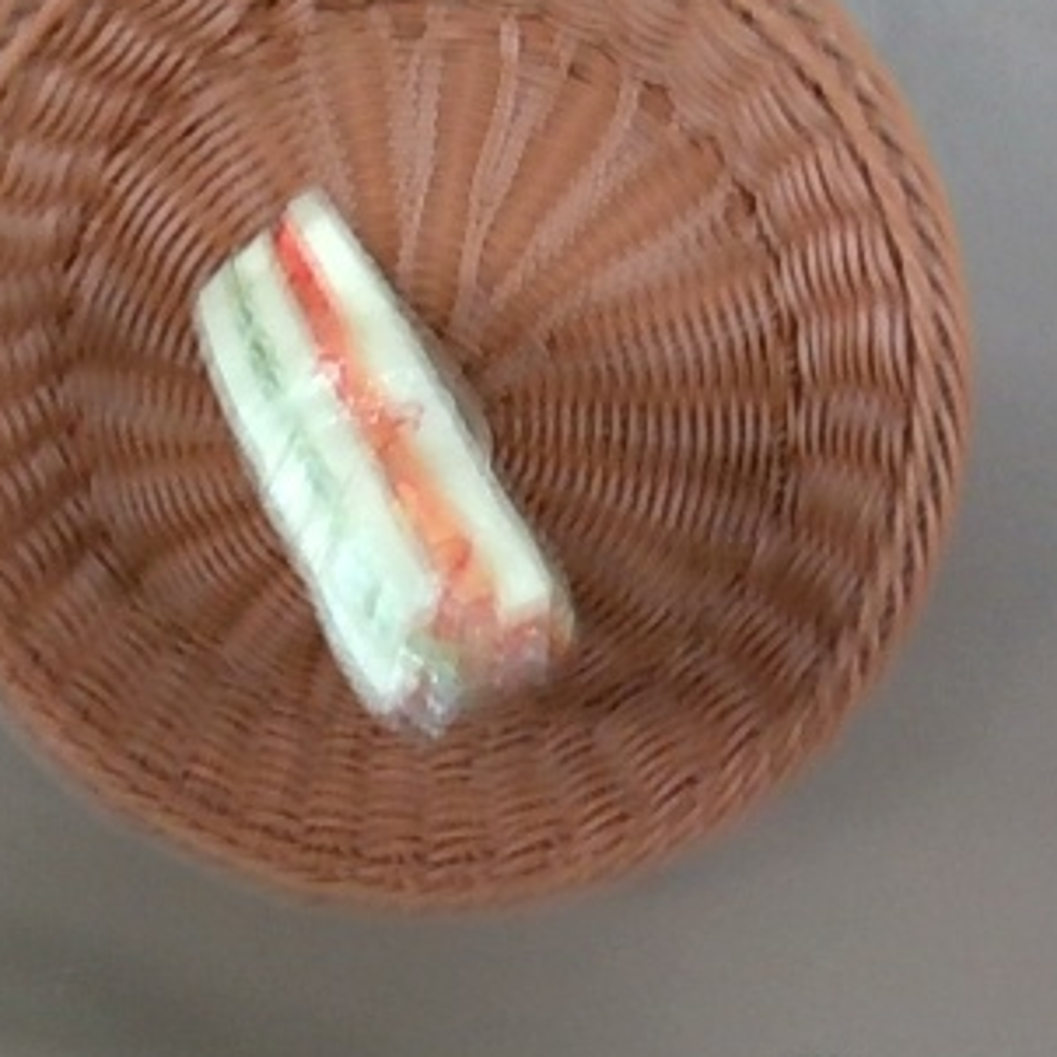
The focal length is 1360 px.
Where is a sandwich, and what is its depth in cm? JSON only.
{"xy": [383, 470], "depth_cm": 32.1}
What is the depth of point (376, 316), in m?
0.35
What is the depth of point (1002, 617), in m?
0.42
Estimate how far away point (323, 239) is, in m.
0.36
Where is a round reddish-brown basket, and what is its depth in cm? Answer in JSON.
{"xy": [761, 208], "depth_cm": 37.7}
